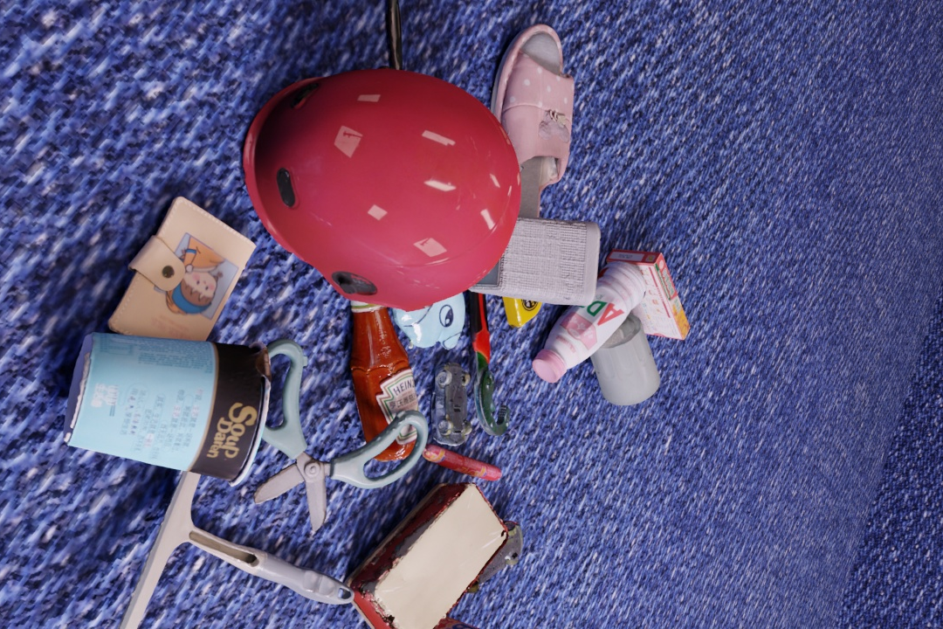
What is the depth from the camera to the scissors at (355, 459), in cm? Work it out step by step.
Opposite edges: (267, 351), (426, 442)
Physical size across the line of sight: about 16.3 cm
Apparent size = sqrt((426 - 267)^2 + (442 - 351)^2) = 183 px
Focal length: about 800 px
Distance from the camera = focal length * physical size / apparent size = 800 * 16.3 / 183 = 71.3 cm
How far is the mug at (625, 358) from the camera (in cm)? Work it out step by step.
Opposite edges: (627, 315), (653, 394)
Physical size across the line of sight: about 11.5 cm
Apparent size = sqrt((653 - 627)^2 + (394 - 315)^2) = 83 px
Distance from the camera = focal length * physical size / apparent size = 800 * 11.5 / 83 = 110.8 cm
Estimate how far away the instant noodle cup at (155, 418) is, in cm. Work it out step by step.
Opposite edges: (72, 375), (266, 420)
Physical size across the line of sight: about 14.3 cm
Apparent size = sqrt((266 - 72)^2 + (420 - 375)^2) = 199 px
Distance from the camera = focal length * physical size / apparent size = 800 * 14.3 / 199 = 57.5 cm
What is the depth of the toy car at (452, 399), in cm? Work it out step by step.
Opposite edges: (452, 362), (452, 446)
Physical size across the line of sight: about 9.1 cm
Apparent size = 446 - 362 = 84 px
Distance from the camera = focal length * physical size / apparent size = 800 * 9.1 / 84 = 86.7 cm
